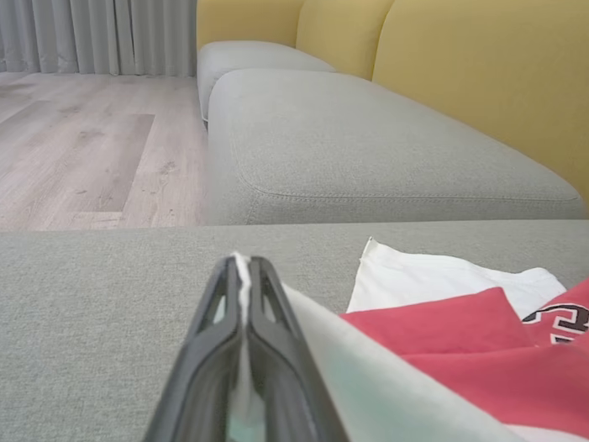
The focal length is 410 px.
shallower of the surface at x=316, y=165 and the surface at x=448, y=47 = the surface at x=316, y=165
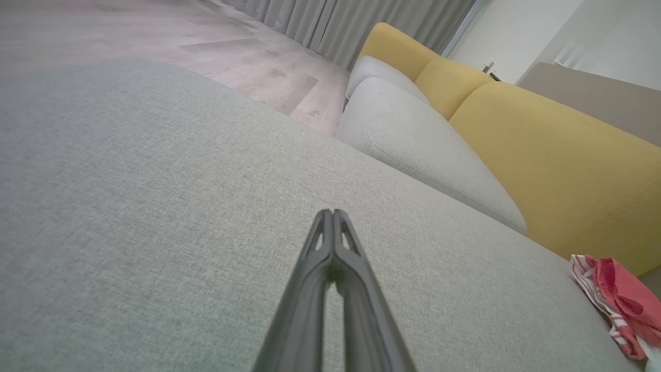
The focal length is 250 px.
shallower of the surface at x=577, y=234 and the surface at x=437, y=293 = the surface at x=437, y=293
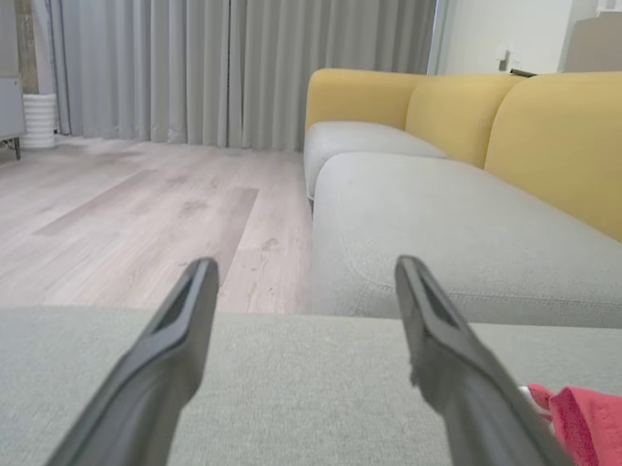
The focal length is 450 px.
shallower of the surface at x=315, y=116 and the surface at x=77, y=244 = the surface at x=77, y=244
